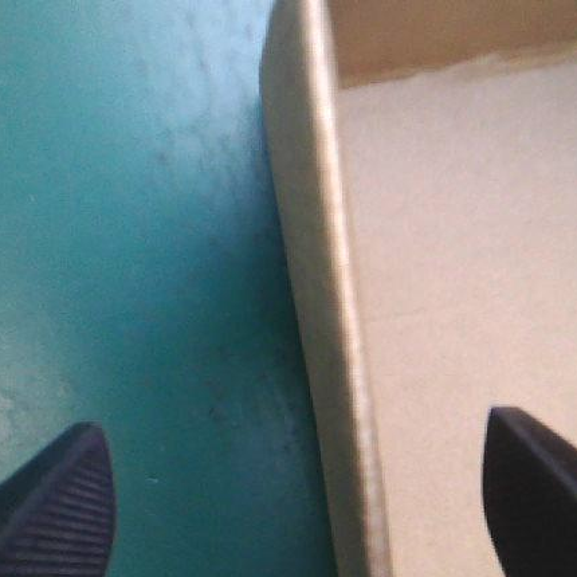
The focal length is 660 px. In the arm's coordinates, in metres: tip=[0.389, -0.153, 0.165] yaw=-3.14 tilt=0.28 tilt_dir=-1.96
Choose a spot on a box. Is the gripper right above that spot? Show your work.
Box: at (499, 171)
Going straight down, the gripper lands at: (265, 365)
Error right in the image: about 0.071 m
Error up in the image: about 0.056 m
Image right, in the arm's axes = (cos(yaw), sin(yaw)) = (cos(-3.14), sin(-3.14)) = (-1.000, -0.002)
Image up, in the arm's axes = (-sin(yaw), cos(yaw)) = (0.002, -1.000)
Move = error right * image right + error up * image up = 0.071 * (-1.000, -0.002) + 0.056 * (0.002, -1.000) = (-0.071, -0.056) m
New position = tip + move = (0.389, -0.153) + (-0.071, -0.056) = (0.318, -0.209) m
Distance to move = sqrt((-0.071)^2 + (-0.056)^2) = 0.090 m
Lined up (within 0.02 m)? 0.090 >= 0.02, so no
